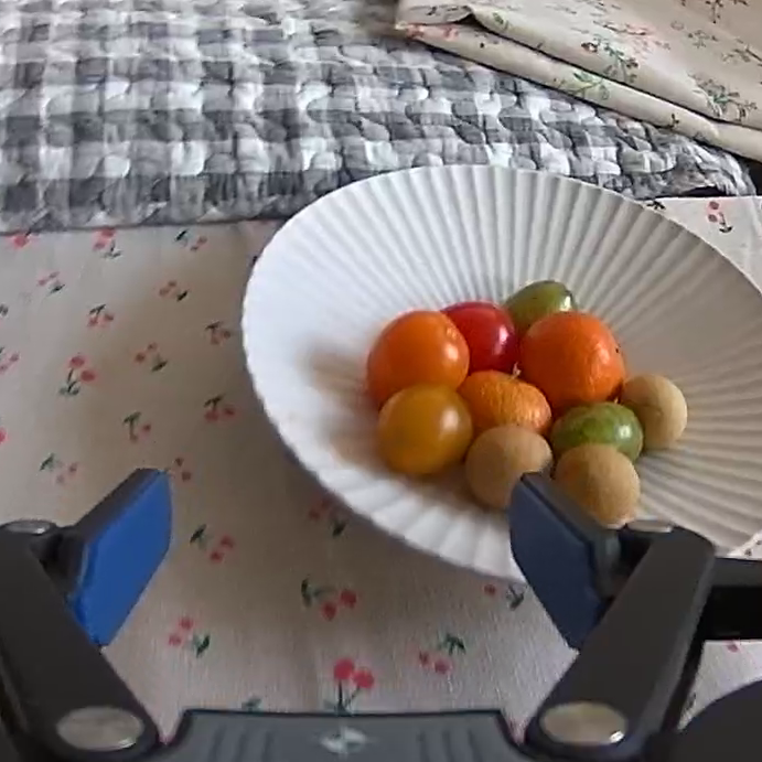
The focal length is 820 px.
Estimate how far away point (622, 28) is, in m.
0.499
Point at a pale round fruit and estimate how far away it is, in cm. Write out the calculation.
Position in the image: (507, 450)
Edge pixels: (471, 492), (532, 432)
Apparent span = sqrt((532 - 471)^2 + (492 - 432)^2) = 86 px
Actual span: about 2.7 cm
Distance = focal length * actual span / apparent span = 820 * 2.7 / 86 = 25.7 cm
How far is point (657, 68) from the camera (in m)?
0.444
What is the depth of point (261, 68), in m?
0.409
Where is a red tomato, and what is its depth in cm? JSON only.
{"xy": [490, 331], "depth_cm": 29.5}
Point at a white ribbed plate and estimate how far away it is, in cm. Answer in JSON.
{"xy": [397, 242], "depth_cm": 34.4}
